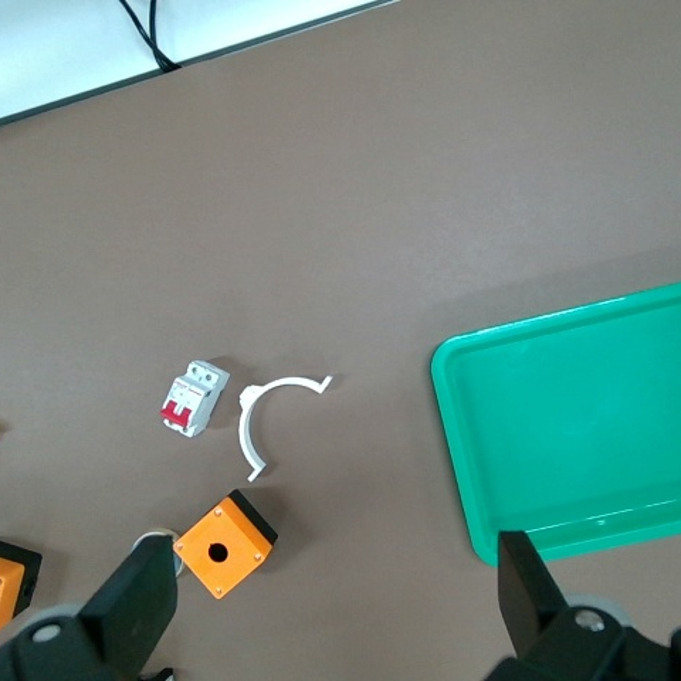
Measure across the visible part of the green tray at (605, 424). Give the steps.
Real size ≈ 26.1 cm
Edges: (578, 309), (632, 542)
Apparent size = √((632 - 578)² + (542 - 309)²) = 239 px
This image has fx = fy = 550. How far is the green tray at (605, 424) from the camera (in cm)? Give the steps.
Depth = focal length × real size / apparent size = 550 × 26.1 / 239 = 60.1 cm
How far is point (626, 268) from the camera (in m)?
0.604
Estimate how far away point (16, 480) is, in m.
0.671
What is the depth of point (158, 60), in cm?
63.2
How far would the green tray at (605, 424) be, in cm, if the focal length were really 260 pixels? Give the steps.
Depth = focal length × real size / apparent size = 260 × 26.1 / 239 = 28.4 cm
